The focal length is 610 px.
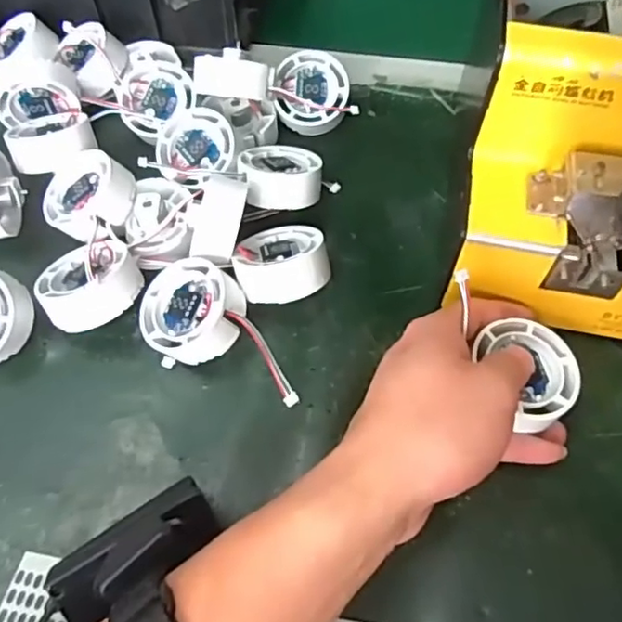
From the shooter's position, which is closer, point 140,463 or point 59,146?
point 140,463

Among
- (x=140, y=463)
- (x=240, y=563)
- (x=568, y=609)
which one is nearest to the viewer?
(x=240, y=563)

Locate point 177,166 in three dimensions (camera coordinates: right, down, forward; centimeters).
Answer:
(-8.8, -9.6, 39.3)

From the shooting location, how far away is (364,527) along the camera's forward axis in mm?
234

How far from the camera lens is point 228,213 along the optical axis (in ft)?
1.121

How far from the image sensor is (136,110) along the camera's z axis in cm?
41.0

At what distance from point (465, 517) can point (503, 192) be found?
163mm

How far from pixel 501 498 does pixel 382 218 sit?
0.179 m

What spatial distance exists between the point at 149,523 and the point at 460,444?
135mm

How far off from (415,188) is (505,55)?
0.148 meters

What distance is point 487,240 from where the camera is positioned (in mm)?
297

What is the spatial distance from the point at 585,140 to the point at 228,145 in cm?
21.0

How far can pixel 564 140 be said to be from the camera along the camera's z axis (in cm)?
30.2

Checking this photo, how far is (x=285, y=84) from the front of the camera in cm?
41.6

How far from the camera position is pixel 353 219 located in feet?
1.282

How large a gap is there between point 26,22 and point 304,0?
0.367 m

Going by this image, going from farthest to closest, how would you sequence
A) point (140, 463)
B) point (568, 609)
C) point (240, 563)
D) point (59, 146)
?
point (59, 146), point (140, 463), point (568, 609), point (240, 563)

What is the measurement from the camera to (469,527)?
0.309 metres

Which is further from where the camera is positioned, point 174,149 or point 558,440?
point 174,149

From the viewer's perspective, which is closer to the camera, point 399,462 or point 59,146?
point 399,462

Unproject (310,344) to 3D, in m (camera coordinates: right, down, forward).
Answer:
(0.000, 0.018, 0.349)

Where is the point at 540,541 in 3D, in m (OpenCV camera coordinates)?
(0.110, 0.109, 0.305)

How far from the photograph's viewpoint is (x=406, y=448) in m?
0.239
